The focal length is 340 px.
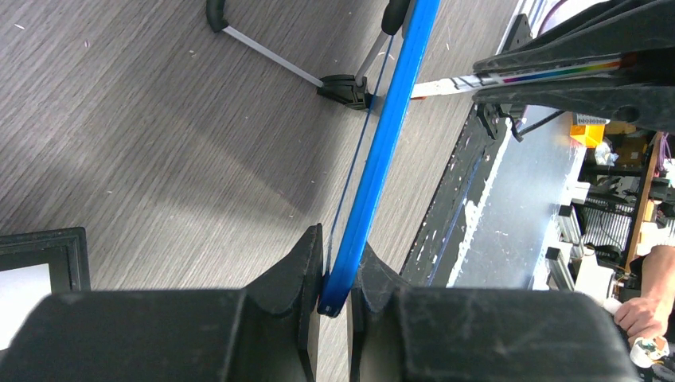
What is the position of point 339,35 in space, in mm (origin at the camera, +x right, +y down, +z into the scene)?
(2, -133, 289)

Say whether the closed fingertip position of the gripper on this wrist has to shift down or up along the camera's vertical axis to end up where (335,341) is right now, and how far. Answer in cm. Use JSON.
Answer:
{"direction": "down", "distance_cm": 12.8}

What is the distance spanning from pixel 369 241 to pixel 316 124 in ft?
0.445

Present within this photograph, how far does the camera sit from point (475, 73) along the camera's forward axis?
0.689 feet

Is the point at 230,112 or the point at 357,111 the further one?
the point at 357,111

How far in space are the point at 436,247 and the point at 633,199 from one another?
3619 millimetres

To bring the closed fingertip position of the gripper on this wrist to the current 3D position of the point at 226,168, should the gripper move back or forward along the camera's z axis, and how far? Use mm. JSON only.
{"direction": "forward", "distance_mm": 87}

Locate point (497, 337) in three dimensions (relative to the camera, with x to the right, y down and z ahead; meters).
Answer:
(0.015, 0.013, 0.032)

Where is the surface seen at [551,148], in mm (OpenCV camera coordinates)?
(455, -95, 725)

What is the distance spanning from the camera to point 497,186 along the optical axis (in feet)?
1.813

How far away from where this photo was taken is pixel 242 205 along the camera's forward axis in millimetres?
248

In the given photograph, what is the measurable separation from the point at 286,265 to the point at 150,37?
0.172 m

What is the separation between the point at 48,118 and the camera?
0.552 ft

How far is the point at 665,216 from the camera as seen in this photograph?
2.561m

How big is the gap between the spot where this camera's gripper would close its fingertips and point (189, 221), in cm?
11.9

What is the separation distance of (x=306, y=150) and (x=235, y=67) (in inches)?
3.27

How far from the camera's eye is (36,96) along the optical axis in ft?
0.540

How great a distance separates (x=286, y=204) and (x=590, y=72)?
210 mm

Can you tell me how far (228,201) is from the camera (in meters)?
0.240

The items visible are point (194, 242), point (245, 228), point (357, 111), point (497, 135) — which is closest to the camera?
point (194, 242)

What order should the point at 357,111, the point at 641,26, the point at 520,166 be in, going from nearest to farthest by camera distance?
the point at 641,26, the point at 357,111, the point at 520,166

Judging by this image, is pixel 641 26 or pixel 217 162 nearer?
pixel 641 26

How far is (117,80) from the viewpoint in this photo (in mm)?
186

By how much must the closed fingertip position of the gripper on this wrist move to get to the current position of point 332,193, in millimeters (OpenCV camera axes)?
(-2, -17, 159)

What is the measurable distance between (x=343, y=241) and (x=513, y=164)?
1.912 feet

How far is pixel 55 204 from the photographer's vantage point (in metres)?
0.174

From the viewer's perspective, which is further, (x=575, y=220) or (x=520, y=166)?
(x=575, y=220)
